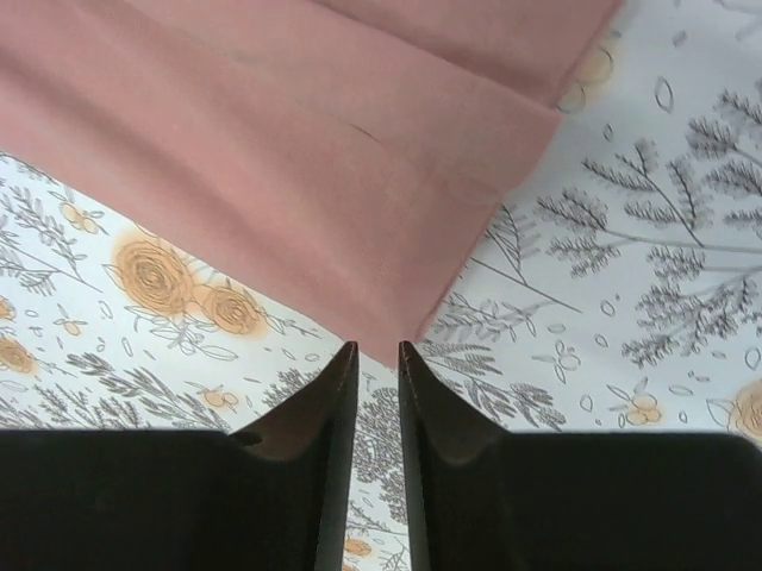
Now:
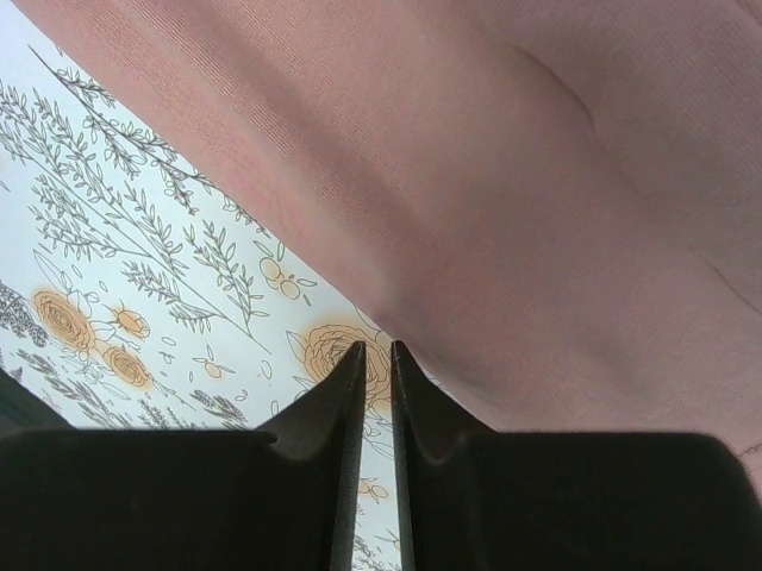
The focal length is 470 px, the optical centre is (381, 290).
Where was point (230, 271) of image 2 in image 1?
[45, 226]
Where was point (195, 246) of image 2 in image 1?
[14, 213]
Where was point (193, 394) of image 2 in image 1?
[68, 360]
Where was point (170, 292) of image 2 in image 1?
[14, 263]
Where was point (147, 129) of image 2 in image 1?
out of view
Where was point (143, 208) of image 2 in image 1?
out of view
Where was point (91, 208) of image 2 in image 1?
out of view
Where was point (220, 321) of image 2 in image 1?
[58, 276]
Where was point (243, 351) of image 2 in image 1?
[84, 299]
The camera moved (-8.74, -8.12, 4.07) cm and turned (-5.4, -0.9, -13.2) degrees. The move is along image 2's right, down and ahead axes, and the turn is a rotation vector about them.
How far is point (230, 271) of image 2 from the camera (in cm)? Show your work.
In image 1: (45, 226)
Lens distortion: small
With the camera's turn undone = (45, 226) rotated by (5.4, 0.9, 13.2) degrees = (77, 106)
Parallax in y = 106 − 271 = -165 px
Pixels from centre = 106 − 290 = -184 px
Depth = (focal length × move down − pixels from centre × move ahead) ÷ parallax = (470 × (-8.12) − (-184) × 4.07) ÷ (-165) = (-3816.4 − (-748.88)) ÷ (-165) = -3067.52 ÷ (-165) = 18.6 cm
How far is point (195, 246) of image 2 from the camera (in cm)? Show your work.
In image 1: (14, 213)
Lens distortion: small
With the camera's turn undone = (14, 213) rotated by (5.4, 0.9, 13.2) degrees = (48, 85)
Parallax in y = 85 − 246 = -161 px
Pixels from centre = 85 − 290 = -205 px
Depth = (focal length × move down − pixels from centre × move ahead) ÷ parallax = (470 × (-8.12) − (-205) × 4.07) ÷ (-161) = (-3816.4 − (-834.35)) ÷ (-161) = -2982.05 ÷ (-161) = 18.5 cm
